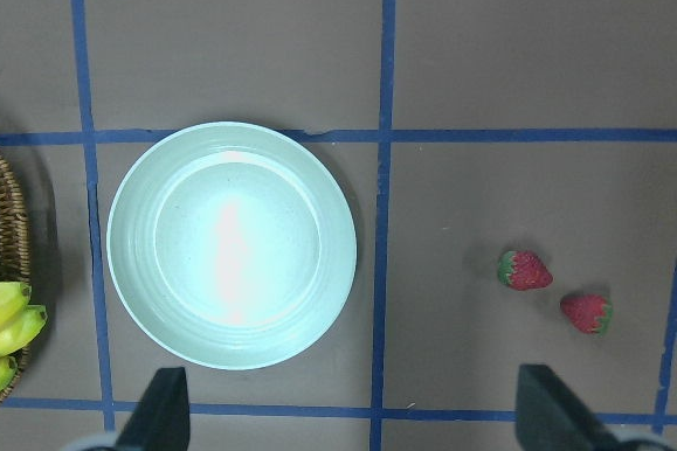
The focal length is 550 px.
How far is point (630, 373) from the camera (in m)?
0.45
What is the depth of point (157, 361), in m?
0.47
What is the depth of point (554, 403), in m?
0.12
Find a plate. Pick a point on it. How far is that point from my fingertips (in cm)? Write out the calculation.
Where the fingertips would meet: at (351, 377), depth ≈ 15.9 cm
Plate: at (232, 243), depth ≈ 44.2 cm
Ahead = object depth - fingertip depth = 44.2 - 15.9 = 28.3 cm
Right of the fingertips ≈ -7.6 cm
Down from the fingertips ≈ -4.0 cm
Straight-line distance = √(ahead² + right² + down²) = √(28.3² + (-7.6)² + (-4.0)²) = 29.6 cm
